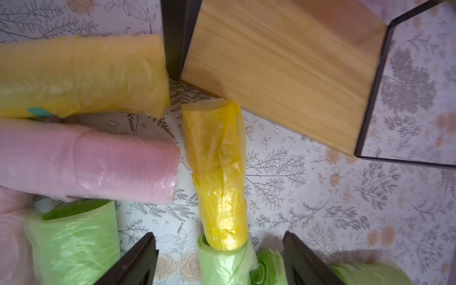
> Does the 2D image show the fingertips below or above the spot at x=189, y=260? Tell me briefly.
In the 2D image, the fingertips are above the spot at x=189, y=260.
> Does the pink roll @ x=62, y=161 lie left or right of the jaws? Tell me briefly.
Measured against the claw, the pink roll @ x=62, y=161 lies left.
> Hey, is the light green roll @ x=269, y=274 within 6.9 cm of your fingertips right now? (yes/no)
no
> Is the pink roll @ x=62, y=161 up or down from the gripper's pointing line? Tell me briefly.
It's up in the gripper's frame.
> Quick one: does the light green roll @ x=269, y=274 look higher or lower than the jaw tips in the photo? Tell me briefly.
In the photo, the light green roll @ x=269, y=274 appears lower than the jaw tips.
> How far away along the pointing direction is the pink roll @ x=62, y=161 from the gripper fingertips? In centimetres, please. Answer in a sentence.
The axial distance from the jaws to the pink roll @ x=62, y=161 is 4.1 cm.
